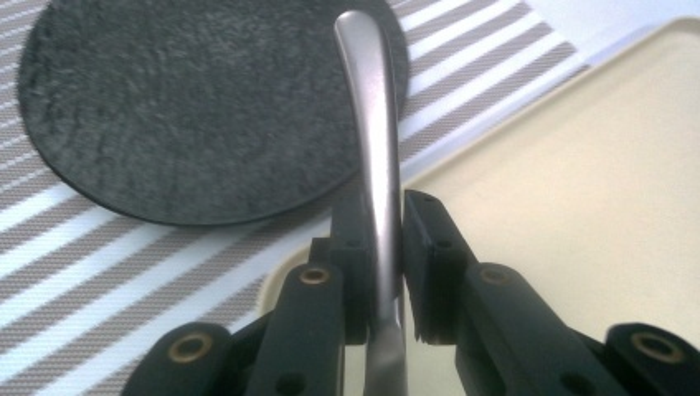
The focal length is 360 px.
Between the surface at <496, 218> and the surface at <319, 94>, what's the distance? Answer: 4.8 inches
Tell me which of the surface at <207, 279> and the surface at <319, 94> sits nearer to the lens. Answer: the surface at <207, 279>
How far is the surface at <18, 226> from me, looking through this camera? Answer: 6.9 inches
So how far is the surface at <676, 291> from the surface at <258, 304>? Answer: 8.8 inches
